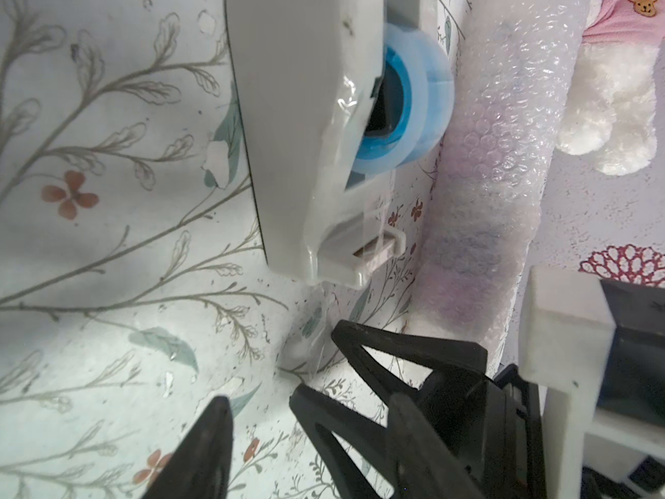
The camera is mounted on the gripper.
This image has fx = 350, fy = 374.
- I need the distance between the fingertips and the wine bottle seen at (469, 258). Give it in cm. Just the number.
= 18.3
